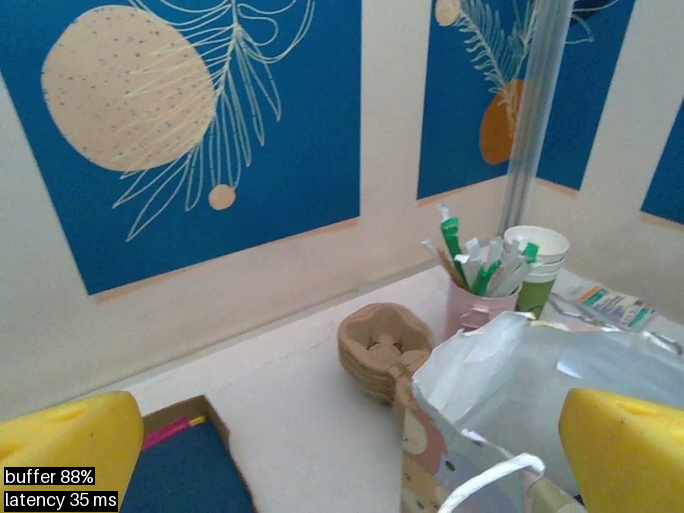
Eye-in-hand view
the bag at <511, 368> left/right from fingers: right 11 cm
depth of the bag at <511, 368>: 28 cm
